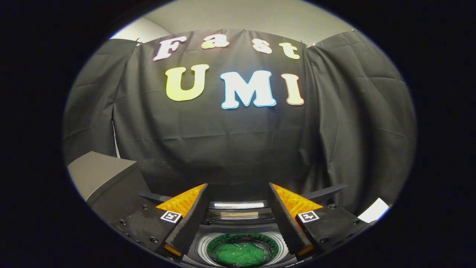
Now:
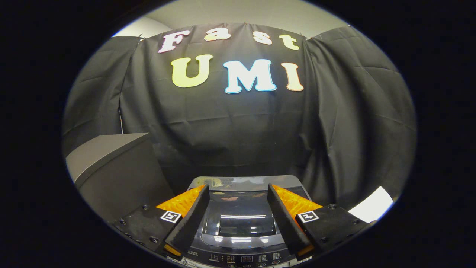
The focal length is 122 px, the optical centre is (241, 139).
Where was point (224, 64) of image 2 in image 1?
[221, 75]
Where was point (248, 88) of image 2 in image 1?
[246, 103]
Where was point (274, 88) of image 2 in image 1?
[274, 102]
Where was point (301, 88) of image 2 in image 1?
[301, 101]
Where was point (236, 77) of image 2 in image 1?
[233, 90]
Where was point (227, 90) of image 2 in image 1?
[223, 105]
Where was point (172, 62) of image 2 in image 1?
[167, 72]
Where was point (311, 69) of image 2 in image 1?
[312, 79]
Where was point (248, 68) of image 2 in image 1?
[246, 81]
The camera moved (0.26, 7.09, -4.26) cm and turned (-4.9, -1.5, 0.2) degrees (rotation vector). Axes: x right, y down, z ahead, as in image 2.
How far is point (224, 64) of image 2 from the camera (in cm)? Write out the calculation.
Same point in image 1: (221, 75)
Lens distortion: too large to triangulate
Estimated depth ≈ 73.8 cm
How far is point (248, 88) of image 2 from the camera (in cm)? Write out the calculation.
Same point in image 1: (246, 103)
Lens distortion: too large to triangulate
Estimated depth ≈ 79.5 cm
